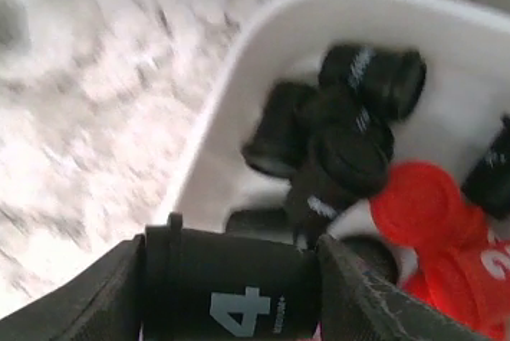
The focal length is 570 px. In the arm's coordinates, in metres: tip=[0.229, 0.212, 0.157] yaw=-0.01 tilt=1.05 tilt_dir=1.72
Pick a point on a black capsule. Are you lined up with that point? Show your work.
Black capsule: pixel (233, 298)
Where the gripper would land if lowered straight down: (217, 254)
Error right in the picture ≈ 0.009 m
Error up in the picture ≈ -0.011 m
Picture right, in the arm's axes = (cos(yaw), sin(yaw)) = (cos(-0.01), sin(-0.01)) = (1.000, -0.010)
Picture up, in the arm's axes = (-sin(yaw), cos(yaw)) = (0.010, 1.000)
Move = error right · picture right + error up · picture up = 0.009 · (1.000, -0.010) + (-0.011) · (0.010, 1.000) = (0.009, -0.011) m
Goal = tip + move = (0.229, 0.212) + (0.009, -0.011) = (0.238, 0.201) m
Length of the move = √(0.009² + (-0.011)²) = 0.014 m
Lined up (within 0.02 m)? 0.014 < 0.02, so yes
